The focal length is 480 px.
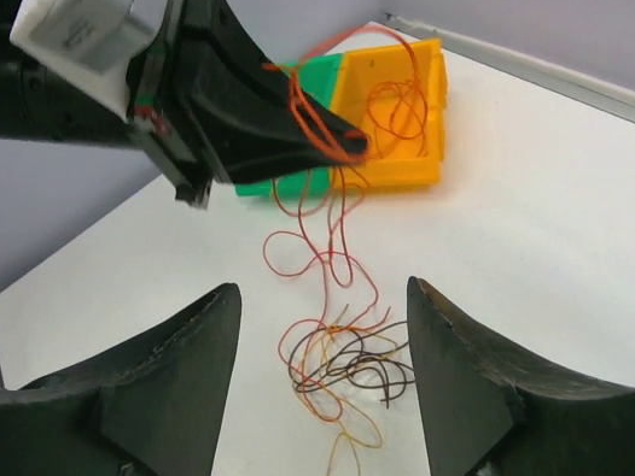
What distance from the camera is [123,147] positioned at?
0.746ft

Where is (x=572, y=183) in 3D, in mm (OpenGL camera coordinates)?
(254, 54, -461)

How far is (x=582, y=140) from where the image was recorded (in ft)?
1.60

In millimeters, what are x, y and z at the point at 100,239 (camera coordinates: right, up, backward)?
(-290, -1, -650)

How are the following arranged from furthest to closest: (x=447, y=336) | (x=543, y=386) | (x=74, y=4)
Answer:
1. (x=74, y=4)
2. (x=447, y=336)
3. (x=543, y=386)

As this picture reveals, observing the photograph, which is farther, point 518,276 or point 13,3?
point 518,276

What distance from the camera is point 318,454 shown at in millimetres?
391

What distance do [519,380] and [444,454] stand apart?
3.6cm

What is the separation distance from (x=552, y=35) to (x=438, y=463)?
1.952ft

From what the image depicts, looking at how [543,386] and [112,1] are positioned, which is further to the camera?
[112,1]

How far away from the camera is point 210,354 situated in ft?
0.38

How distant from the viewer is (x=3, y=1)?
19.9 centimetres

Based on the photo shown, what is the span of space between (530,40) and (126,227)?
579mm

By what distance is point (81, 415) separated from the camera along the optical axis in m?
0.06

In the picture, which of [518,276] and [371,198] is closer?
[518,276]

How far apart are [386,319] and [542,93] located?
33.6 cm

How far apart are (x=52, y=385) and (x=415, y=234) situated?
1.437ft

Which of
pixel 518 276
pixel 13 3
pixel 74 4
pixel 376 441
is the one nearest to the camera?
pixel 74 4

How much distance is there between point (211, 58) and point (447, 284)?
32.2cm

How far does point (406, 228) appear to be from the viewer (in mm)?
495

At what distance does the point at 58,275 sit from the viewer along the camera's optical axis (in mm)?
633

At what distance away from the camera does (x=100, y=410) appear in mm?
65

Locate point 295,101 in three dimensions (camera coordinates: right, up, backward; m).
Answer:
(-0.011, 0.066, -0.229)
